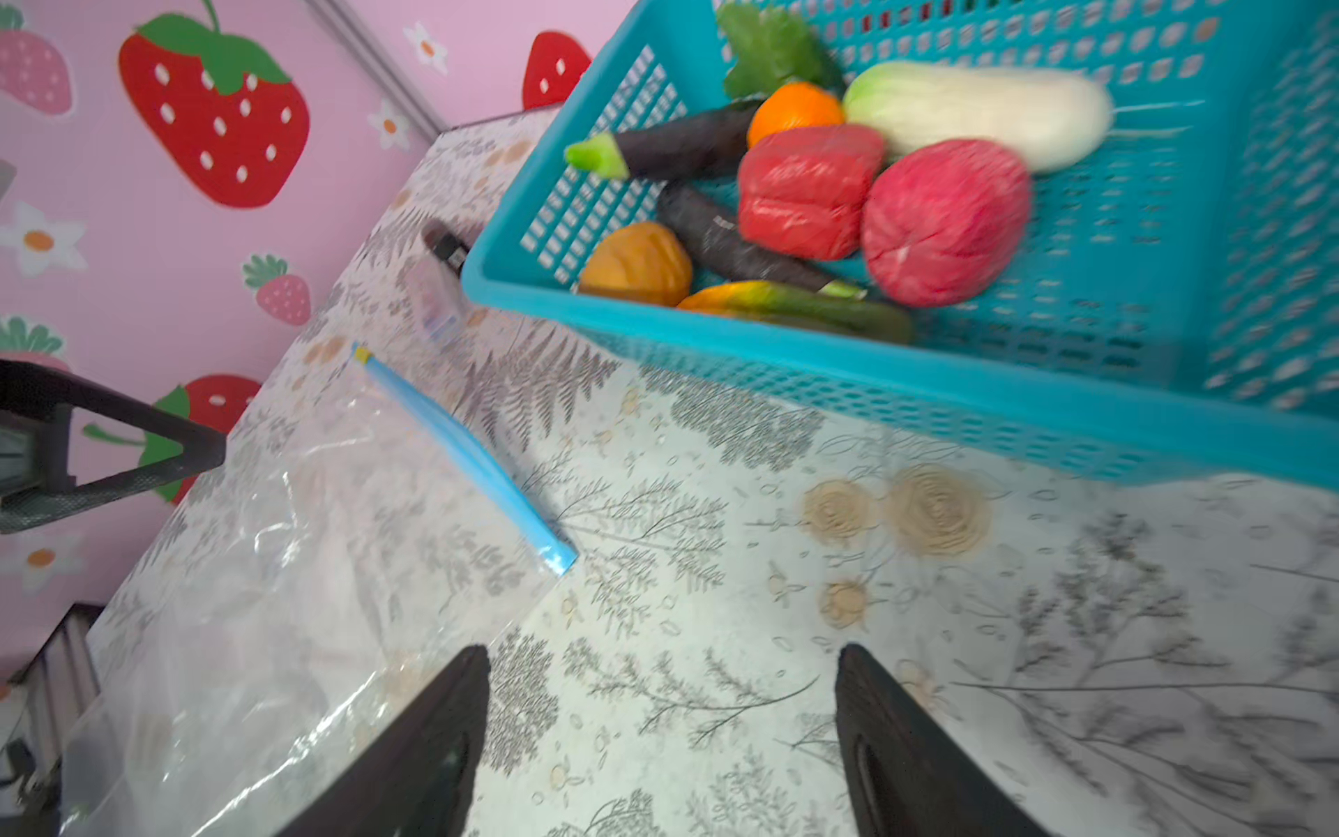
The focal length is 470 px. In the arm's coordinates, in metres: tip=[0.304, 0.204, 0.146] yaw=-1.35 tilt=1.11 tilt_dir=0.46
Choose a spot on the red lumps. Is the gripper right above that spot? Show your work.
Red lumps: at (942, 217)
Where the gripper would land: (792, 709)
Gap right in the image ~ 0.101 m
Gap up in the image ~ 0.159 m
Image right, in the arm's axes = (cos(yaw), sin(yaw)) = (cos(-1.35), sin(-1.35)) = (0.219, -0.976)
Image up, in the arm's axes = (-sin(yaw), cos(yaw)) = (0.976, 0.219)
Move = gap right * image right + gap up * image up = 0.101 * (0.219, -0.976) + 0.159 * (0.976, 0.219) = (0.177, -0.064) m
Target = tip + move = (0.304, 0.204) + (0.177, -0.064) = (0.481, 0.140) m
Length of the move = sqrt(0.177**2 + (-0.064)**2) = 0.188 m
Lined up (within 0.02 m)? 0.188 >= 0.02, so no
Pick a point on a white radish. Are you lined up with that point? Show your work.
White radish: at (978, 109)
Where the gripper would land: (792, 709)
Gap right in the image ~ 0.139 m
Gap up in the image ~ 0.230 m
Image right, in the arm's axes = (cos(yaw), sin(yaw)) = (cos(-1.35), sin(-1.35)) = (0.219, -0.976)
Image up, in the arm's axes = (-sin(yaw), cos(yaw)) = (0.976, 0.219)
Move = gap right * image right + gap up * image up = 0.139 * (0.219, -0.976) + 0.230 * (0.976, 0.219) = (0.255, -0.085) m
Target = tip + move = (0.304, 0.204) + (0.255, -0.085) = (0.559, 0.119) m
Length of the move = sqrt(0.255**2 + (-0.085)**2) = 0.269 m
Lined up (within 0.02 m)? 0.269 >= 0.02, so no
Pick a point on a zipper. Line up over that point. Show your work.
Zipper: at (471, 457)
Where the gripper would land: (792, 709)
Gap right in the image ~ -0.184 m
Gap up in the image ~ 0.137 m
Image right, in the arm's axes = (cos(yaw), sin(yaw)) = (cos(-1.35), sin(-1.35)) = (0.219, -0.976)
Image up, in the arm's axes = (-sin(yaw), cos(yaw)) = (0.976, 0.219)
Move = gap right * image right + gap up * image up = -0.184 * (0.219, -0.976) + 0.137 * (0.976, 0.219) = (0.093, 0.210) m
Target = tip + move = (0.304, 0.204) + (0.093, 0.210) = (0.397, 0.414) m
Length of the move = sqrt(0.093**2 + 0.210**2) = 0.230 m
Lined up already (within 0.02 m)? 0.230 >= 0.02, so no
